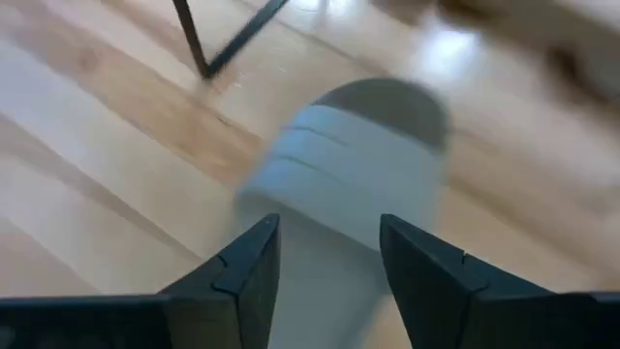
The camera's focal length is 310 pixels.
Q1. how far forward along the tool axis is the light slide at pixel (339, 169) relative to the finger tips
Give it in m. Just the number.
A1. 0.086

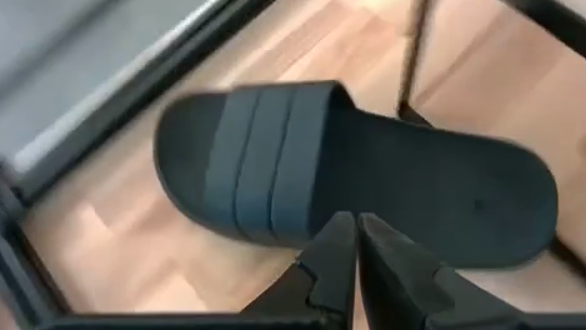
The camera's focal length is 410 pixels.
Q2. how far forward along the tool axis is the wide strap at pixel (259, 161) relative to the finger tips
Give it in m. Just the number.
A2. 0.103

